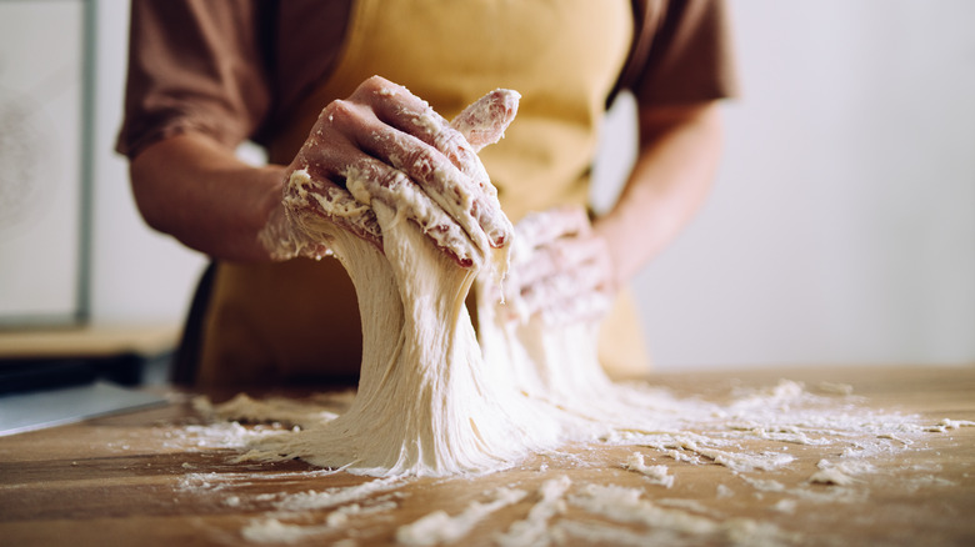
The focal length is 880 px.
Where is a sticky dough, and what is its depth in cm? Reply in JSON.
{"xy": [449, 370], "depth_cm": 55.0}
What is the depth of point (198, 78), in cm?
78.1
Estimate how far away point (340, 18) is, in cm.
77.6
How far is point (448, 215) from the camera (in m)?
0.518
